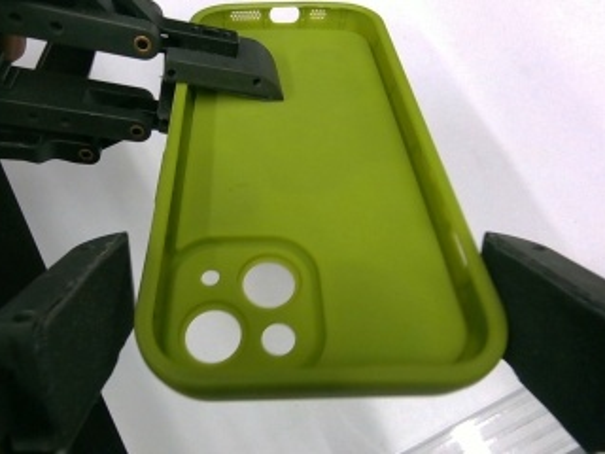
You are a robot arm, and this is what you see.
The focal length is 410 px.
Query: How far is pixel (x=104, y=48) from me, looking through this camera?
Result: 11.7 cm or so.
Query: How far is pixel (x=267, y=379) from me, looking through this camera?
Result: 7.9 cm or so.
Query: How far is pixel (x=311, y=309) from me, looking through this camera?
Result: 9.8 cm or so.
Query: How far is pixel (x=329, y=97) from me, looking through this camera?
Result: 14.6 cm or so.
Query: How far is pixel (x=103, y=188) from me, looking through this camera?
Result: 26.7 cm or so.
